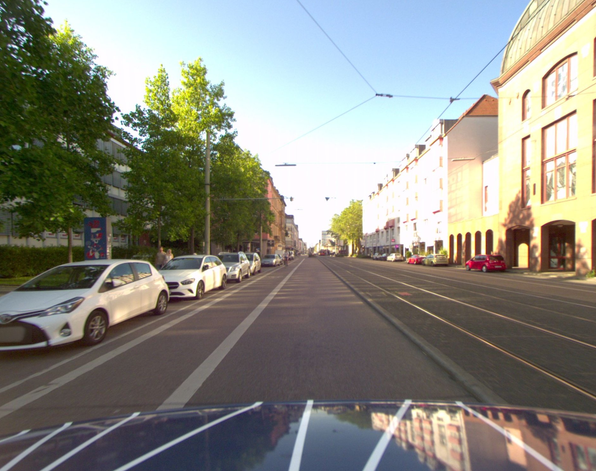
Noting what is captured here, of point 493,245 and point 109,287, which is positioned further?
point 493,245

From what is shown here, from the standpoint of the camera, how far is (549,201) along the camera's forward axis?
19.6 meters

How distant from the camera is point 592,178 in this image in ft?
53.9

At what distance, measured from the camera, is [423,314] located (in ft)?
30.1

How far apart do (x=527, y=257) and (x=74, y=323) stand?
31775 millimetres

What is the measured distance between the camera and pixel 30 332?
4.53 metres

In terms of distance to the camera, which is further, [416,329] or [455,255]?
[455,255]

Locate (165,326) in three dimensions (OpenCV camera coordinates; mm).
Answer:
(-3228, 2233, 7113)

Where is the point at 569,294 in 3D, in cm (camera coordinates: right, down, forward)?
(1477, 318, 1483)

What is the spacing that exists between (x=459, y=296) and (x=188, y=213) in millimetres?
16630

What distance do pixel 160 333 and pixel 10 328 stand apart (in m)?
3.95

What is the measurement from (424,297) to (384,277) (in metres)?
12.5

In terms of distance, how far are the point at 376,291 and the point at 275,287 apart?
5456 millimetres

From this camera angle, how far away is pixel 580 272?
54.9 feet

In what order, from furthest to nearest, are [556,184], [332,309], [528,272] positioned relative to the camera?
[528,272] > [556,184] > [332,309]

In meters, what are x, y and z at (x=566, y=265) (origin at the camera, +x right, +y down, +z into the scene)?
(20.84, 2.33, 21.36)

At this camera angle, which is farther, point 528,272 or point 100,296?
point 528,272

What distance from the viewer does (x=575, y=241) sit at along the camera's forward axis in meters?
20.5

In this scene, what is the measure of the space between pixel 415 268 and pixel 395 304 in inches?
1148

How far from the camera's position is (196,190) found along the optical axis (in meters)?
22.6

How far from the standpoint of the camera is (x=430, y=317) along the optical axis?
8761mm

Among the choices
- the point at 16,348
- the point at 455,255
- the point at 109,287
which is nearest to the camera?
the point at 16,348

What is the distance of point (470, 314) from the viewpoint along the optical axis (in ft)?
29.1
